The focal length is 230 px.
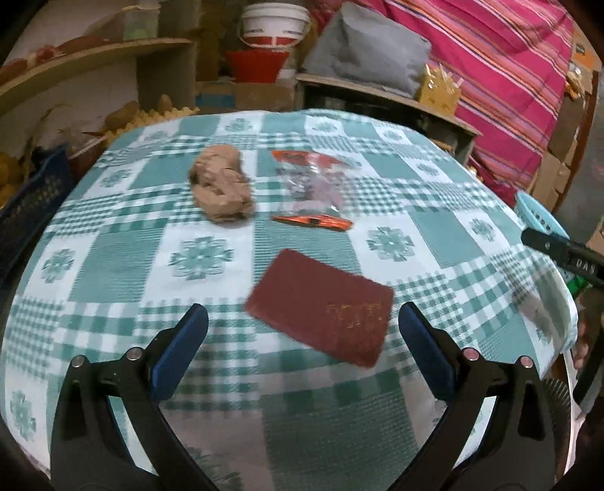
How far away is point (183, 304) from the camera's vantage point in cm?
13.2

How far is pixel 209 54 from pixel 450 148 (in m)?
0.975

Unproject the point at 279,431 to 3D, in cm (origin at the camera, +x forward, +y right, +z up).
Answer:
(8.7, -1.1, -9.6)

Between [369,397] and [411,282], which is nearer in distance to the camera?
[369,397]

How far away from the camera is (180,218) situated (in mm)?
190

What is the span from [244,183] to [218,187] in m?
0.022

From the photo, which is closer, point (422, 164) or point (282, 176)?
point (282, 176)

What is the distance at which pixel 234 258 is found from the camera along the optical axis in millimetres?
166

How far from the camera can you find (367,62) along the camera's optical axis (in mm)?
682

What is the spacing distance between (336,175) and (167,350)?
0.827 feet

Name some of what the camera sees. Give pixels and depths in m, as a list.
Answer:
- dark red booklet (321, 306): 0.135 m
- green checked tablecloth (113, 264): 0.142 m
- crumpled brown paper wad (223, 183): 0.177 m

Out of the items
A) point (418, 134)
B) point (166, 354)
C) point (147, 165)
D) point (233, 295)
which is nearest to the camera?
point (166, 354)

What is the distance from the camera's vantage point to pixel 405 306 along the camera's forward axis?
105mm

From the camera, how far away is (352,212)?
22.3cm

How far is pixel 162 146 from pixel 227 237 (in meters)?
0.245

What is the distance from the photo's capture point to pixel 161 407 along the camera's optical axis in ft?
0.273

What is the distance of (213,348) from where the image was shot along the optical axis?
116mm

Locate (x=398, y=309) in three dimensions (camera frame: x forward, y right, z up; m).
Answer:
(0.149, 0.068, -0.048)
